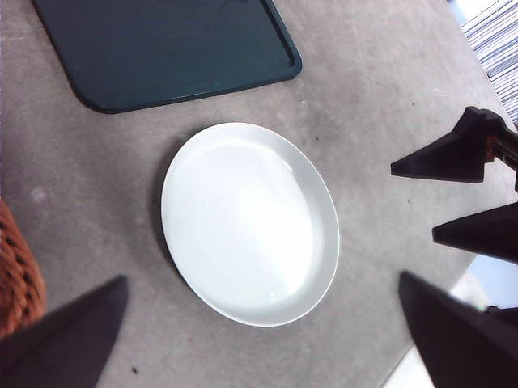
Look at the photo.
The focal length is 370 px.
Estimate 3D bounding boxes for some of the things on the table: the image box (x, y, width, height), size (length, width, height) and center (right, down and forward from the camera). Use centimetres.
- white oval plate: [161, 123, 179, 204], [18.3, 17.5, 1.5], [0.0, 2.3, 34.0] cm

